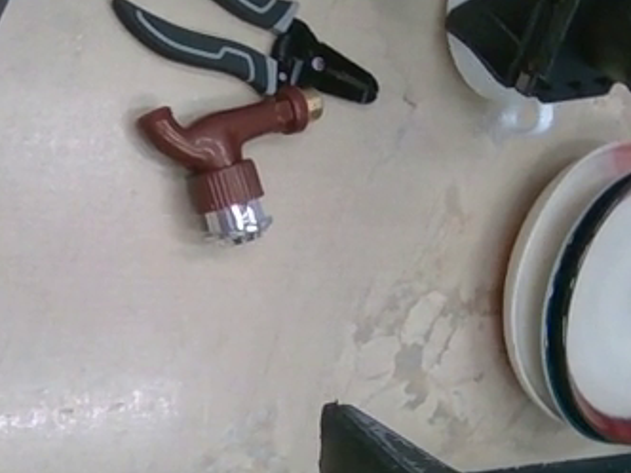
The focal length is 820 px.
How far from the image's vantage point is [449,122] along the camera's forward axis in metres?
0.57

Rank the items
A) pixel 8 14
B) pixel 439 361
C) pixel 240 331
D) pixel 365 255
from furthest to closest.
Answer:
pixel 439 361
pixel 365 255
pixel 240 331
pixel 8 14

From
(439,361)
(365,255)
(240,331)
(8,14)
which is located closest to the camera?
(8,14)

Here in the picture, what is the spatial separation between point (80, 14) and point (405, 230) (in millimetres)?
257

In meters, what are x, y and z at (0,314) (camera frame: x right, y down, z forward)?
(-0.163, 0.040, 0.402)

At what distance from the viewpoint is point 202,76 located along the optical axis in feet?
1.50

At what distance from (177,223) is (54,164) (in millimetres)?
81

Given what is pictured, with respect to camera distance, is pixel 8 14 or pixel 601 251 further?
pixel 601 251

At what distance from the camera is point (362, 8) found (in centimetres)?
52.0

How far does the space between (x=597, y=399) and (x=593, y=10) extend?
0.30 metres

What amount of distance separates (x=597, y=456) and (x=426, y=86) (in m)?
0.35

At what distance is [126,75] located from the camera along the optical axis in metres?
0.43

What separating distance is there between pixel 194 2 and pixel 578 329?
34.1 centimetres

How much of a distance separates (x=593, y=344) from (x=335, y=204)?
21.8cm

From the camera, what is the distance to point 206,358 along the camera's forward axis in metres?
0.48

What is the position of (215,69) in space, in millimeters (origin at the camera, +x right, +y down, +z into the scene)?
(-56, -92, 455)

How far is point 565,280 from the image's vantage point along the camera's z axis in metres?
0.57

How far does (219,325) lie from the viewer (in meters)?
0.48

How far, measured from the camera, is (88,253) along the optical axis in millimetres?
428

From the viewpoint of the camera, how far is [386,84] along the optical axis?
1.766ft

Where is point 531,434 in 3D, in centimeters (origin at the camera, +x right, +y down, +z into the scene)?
(15.8, 15.1, 66.4)

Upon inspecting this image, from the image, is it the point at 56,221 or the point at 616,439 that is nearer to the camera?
the point at 56,221

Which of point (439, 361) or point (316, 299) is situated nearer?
point (316, 299)
